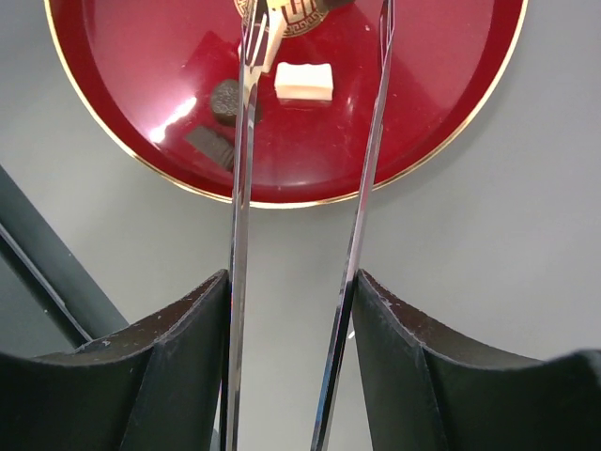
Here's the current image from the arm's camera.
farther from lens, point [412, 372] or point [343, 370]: Point [343, 370].
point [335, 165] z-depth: 0.247 m.
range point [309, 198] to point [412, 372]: 0.165 m.
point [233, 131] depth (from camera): 0.248 m.
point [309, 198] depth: 0.230 m.
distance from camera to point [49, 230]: 0.263 m.
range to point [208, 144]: 0.231 m.
